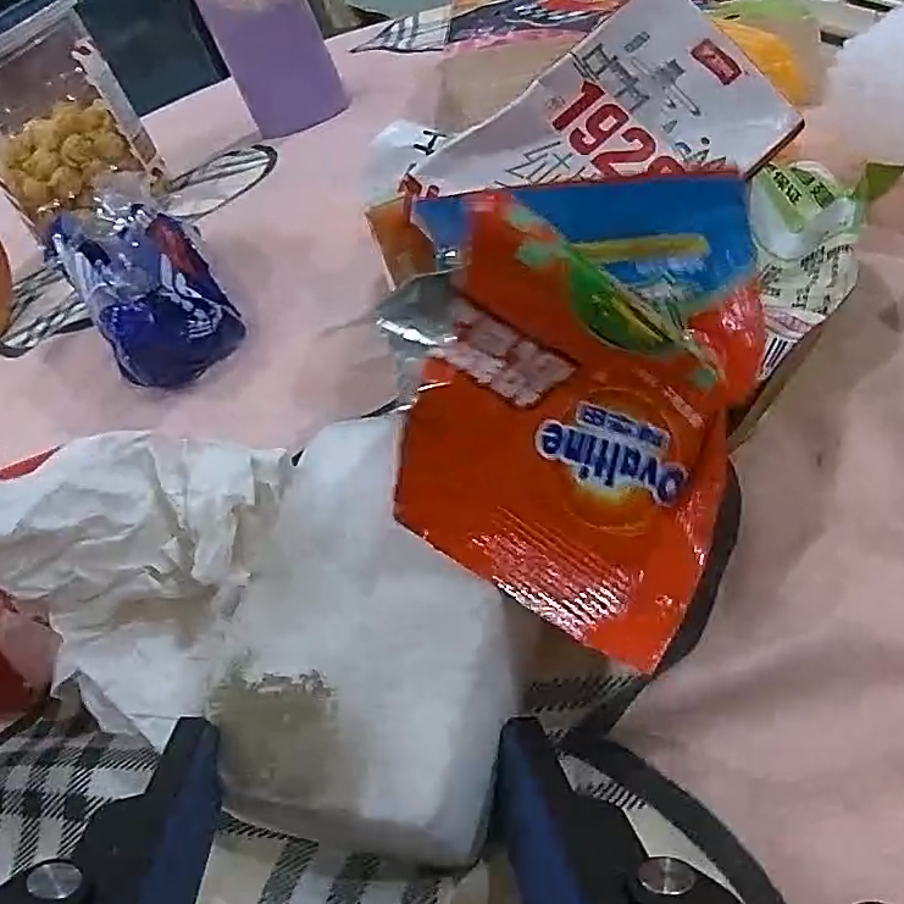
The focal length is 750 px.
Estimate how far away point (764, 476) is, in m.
0.136
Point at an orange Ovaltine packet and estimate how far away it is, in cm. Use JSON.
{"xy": [563, 441], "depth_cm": 12.0}
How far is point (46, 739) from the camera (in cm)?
15.4
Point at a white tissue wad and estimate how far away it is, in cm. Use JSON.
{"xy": [372, 672], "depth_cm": 11.0}
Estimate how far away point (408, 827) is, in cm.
9.9
